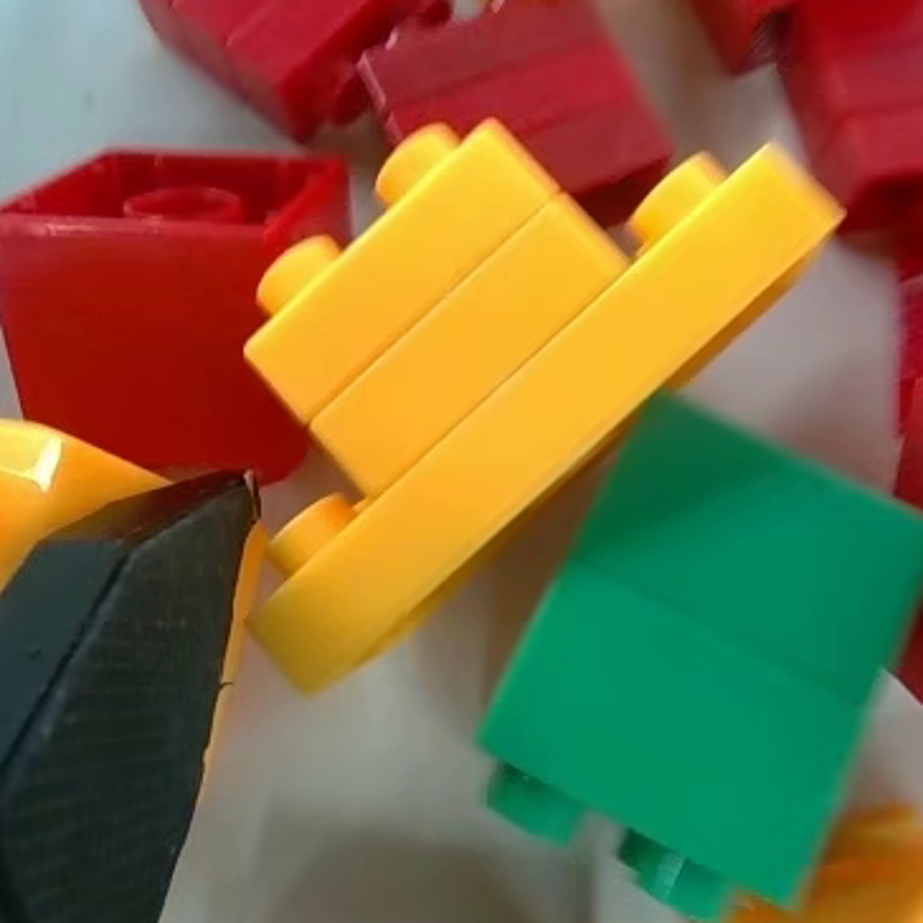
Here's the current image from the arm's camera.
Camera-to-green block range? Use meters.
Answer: around 0.093 m
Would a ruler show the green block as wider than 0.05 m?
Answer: no
